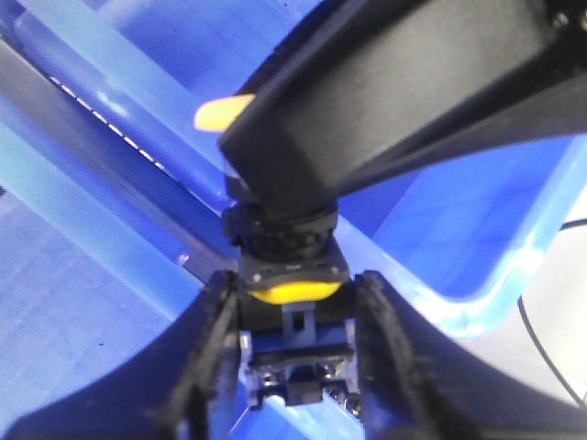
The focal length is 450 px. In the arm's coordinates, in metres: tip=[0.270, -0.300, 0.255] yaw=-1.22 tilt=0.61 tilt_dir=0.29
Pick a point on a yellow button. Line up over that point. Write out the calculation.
Yellow button: pixel (293, 291)
Going straight down, the gripper lands at: (292, 330)
Error right in the picture: about -0.001 m
Error up in the picture: about 0.010 m
Picture right, in the arm's axes = (cos(yaw), sin(yaw)) = (cos(-1.22), sin(-1.22)) = (0.344, -0.939)
Picture up, in the arm's axes = (-sin(yaw), cos(yaw)) = (0.939, 0.344)
Move = error right * picture right + error up * picture up = -0.001 * (0.344, -0.939) + 0.010 * (0.939, 0.344) = (0.009, 0.004) m
New position = tip + move = (0.270, -0.300) + (0.009, 0.004) = (0.279, -0.296) m
Distance to move = sqrt(0.009^2 + 0.004^2) = 0.010 m
Lined up already (within 0.02 m)? 0.010 < 0.02, so yes
